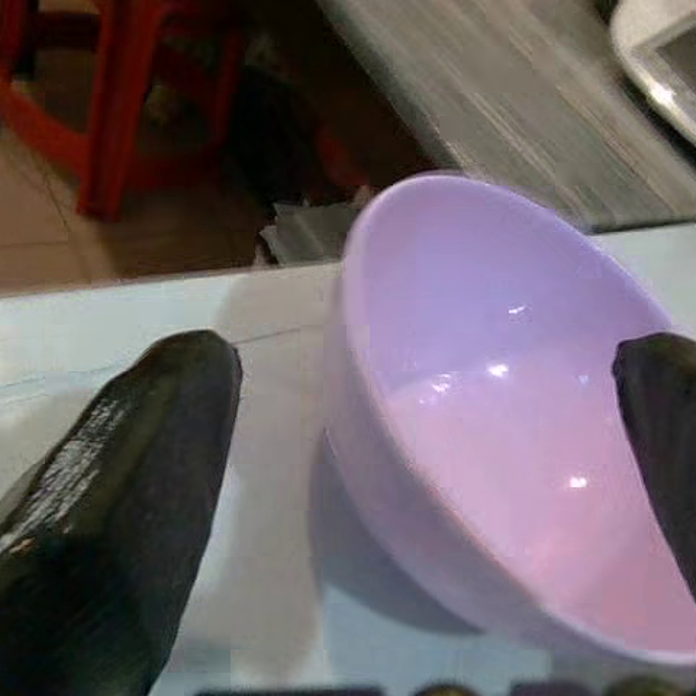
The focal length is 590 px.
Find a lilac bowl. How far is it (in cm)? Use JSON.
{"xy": [482, 318], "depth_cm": 20.3}
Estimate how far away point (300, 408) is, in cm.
17.7
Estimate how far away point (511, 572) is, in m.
0.10
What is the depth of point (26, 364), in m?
0.14
